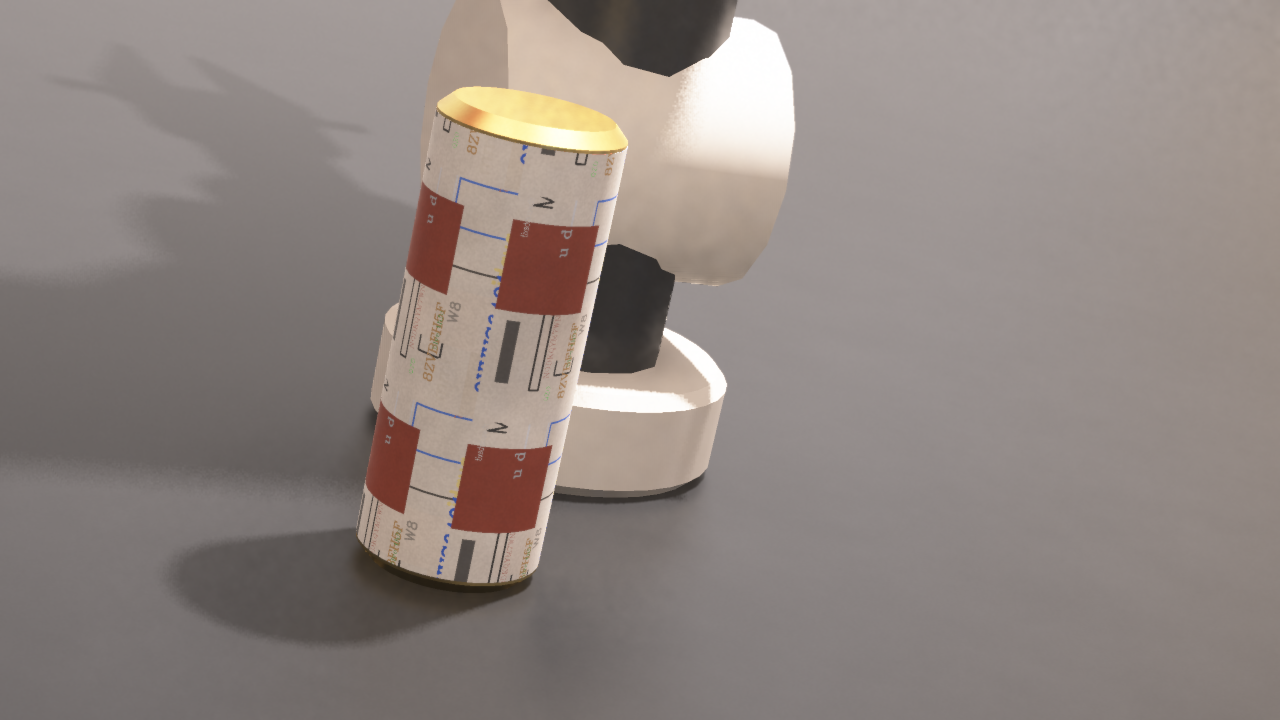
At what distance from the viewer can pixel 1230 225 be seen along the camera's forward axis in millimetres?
1480

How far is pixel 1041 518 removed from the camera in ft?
2.718

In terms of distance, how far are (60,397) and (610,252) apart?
0.179 meters

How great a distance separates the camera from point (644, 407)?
745mm

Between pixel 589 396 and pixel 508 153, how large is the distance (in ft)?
0.465

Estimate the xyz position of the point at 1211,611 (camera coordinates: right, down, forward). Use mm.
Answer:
(188, 83, 772)

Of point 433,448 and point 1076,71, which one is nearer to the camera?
point 433,448

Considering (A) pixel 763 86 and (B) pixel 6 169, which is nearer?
(A) pixel 763 86

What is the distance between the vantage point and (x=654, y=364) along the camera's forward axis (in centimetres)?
78.1

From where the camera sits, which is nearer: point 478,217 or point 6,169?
point 478,217

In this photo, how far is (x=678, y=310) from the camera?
0.996 m

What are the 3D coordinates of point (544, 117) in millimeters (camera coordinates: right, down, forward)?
(-26, -65, 628)

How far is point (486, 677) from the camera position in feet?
1.983

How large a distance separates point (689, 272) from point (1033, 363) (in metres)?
0.315

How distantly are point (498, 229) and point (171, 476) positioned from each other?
0.464ft

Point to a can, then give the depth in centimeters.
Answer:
[489, 337], 62.8 centimeters

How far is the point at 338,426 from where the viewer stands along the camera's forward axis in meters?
0.765

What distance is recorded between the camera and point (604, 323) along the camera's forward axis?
0.755 meters
